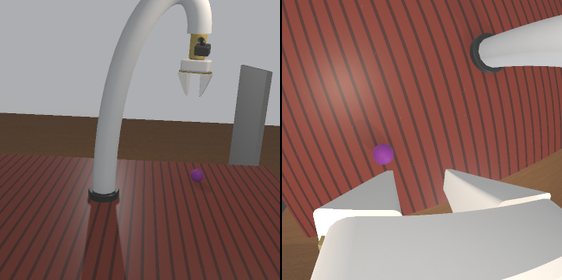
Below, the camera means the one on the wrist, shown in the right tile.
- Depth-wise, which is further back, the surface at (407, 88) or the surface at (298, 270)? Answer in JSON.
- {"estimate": "surface at (298, 270)"}
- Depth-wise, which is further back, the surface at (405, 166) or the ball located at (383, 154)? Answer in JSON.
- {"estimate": "surface at (405, 166)"}
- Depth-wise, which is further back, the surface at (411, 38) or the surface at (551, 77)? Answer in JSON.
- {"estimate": "surface at (551, 77)"}
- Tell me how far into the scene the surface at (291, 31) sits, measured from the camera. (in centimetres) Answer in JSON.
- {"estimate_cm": 31.2}
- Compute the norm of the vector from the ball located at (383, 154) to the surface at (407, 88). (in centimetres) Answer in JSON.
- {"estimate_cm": 14.1}
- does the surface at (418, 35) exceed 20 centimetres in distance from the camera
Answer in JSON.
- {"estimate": true}
